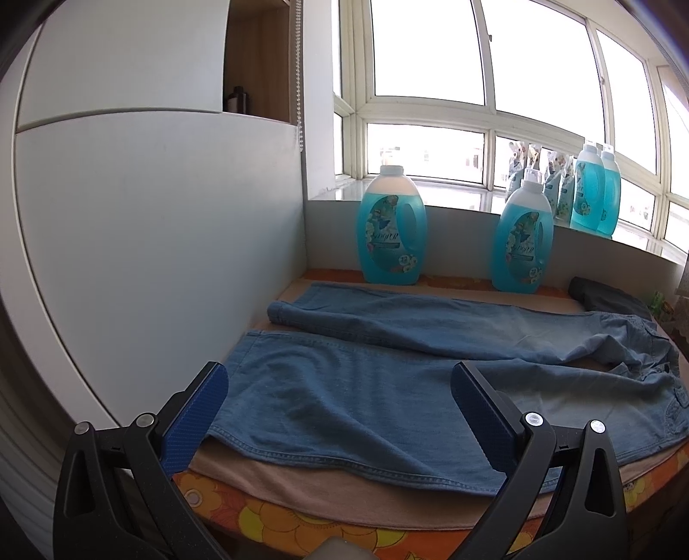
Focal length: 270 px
Input: Relative to the surface at 149,247, how far back does the surface at 296,233 sit, in cm? Digits only.
Output: 38.6
Input: Relative to the surface at 452,454, how far back does the surface at 268,143 sit, in cm? Digits only.
Output: 21.8
Input: Relative to the surface at 489,490, how far back does the surface at 502,339 sit, in cm? Digits only.
Output: 20.8
Input: Could you estimate how far the surface at 349,452 is from the camera, in cm? Digits only.
Output: 22.5
